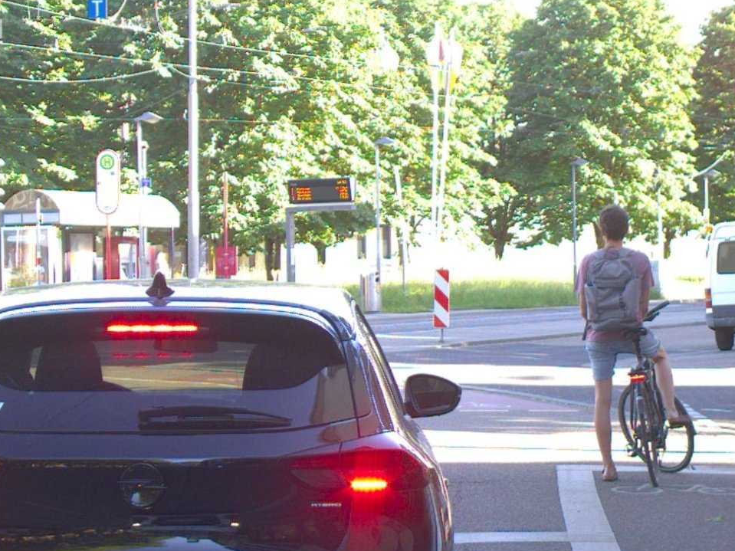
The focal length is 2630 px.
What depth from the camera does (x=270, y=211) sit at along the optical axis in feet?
250

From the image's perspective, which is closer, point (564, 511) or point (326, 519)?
point (326, 519)

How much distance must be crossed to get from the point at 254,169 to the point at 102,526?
69.1 metres

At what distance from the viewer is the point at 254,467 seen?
6.96 m

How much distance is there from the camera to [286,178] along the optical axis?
250 ft

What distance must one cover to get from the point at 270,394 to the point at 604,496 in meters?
9.99

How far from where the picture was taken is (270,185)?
75.6 m

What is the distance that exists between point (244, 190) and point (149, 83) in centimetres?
447

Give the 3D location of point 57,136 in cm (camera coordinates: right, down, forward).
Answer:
(-906, -403, 7678)

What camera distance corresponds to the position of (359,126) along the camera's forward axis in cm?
7790

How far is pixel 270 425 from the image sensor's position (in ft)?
22.9

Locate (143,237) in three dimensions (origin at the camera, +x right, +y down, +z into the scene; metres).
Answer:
(-5.41, -0.90, 63.43)

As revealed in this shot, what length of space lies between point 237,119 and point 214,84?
1.37 m

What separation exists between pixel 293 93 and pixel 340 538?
70.9 m

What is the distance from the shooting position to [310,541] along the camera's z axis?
700 cm

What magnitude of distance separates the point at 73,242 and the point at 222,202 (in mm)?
17731

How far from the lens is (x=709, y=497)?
17.0 meters

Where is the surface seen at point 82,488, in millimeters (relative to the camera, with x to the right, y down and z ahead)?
(-755, 560, 6931)

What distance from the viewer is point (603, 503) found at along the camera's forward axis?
646 inches
